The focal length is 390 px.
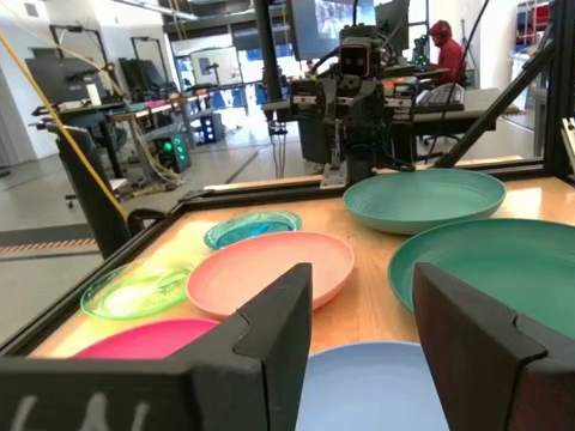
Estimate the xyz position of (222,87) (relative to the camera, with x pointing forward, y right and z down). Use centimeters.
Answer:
(488.6, -78.5, -156.7)

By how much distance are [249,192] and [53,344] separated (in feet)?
1.611

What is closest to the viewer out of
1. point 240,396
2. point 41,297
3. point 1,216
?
point 240,396

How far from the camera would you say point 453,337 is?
0.258 feet

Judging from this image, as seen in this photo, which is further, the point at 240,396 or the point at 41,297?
the point at 41,297

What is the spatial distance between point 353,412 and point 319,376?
0.039m

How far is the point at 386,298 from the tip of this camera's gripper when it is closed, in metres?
0.318

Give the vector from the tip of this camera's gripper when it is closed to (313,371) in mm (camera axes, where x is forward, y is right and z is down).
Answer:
(194, -1, 102)

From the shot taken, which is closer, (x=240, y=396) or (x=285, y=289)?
(x=240, y=396)

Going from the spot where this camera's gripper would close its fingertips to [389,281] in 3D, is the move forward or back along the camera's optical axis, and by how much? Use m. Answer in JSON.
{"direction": "forward", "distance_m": 0.276}

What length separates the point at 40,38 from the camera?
4.666 meters

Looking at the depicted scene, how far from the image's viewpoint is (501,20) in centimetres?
451.6

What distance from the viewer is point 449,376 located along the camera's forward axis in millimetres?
81

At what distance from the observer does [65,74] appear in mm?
3659

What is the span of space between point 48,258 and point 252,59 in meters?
3.157

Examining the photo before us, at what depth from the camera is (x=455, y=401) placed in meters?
0.078

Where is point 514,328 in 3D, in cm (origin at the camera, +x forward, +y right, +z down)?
(6.4, 4.0, 2.0)

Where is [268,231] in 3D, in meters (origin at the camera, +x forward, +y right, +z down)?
(0.623, -0.027, 0.026)

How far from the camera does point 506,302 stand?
361mm

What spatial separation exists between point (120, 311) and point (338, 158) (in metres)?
0.487

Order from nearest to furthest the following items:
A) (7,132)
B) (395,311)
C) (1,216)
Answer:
(395,311) < (1,216) < (7,132)

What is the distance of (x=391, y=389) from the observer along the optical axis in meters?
0.282

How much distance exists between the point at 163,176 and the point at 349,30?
3948mm

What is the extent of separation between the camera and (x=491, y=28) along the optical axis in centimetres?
459.0

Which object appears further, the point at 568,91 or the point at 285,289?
the point at 568,91

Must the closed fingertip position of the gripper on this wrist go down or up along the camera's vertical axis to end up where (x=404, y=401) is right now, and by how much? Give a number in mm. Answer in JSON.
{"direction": "down", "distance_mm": 114}
